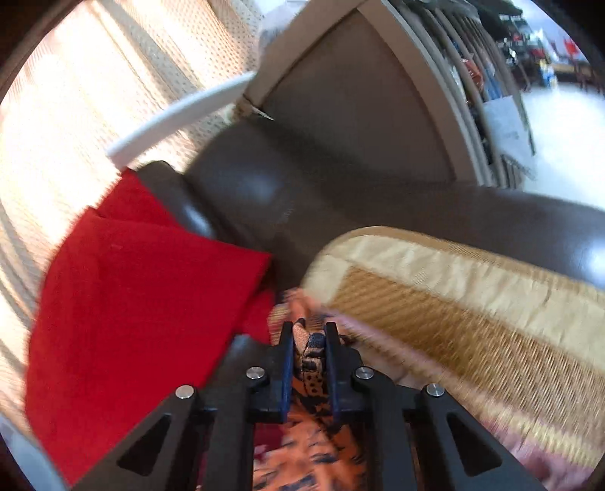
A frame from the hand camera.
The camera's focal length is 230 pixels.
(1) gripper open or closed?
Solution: It's partly closed, with a small gap between the fingers.
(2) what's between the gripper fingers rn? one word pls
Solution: Fabric
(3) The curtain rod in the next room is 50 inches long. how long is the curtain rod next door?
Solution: 50 inches
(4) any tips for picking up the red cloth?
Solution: Pinch a fold and lift slowly
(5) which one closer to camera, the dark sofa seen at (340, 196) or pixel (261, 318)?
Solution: pixel (261, 318)
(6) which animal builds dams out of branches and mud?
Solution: The beaver
